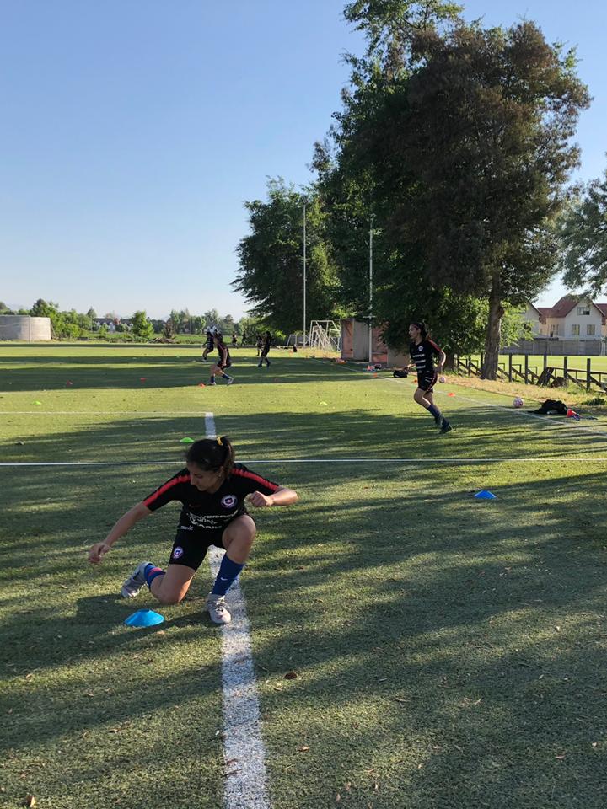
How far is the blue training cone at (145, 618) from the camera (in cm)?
409.4
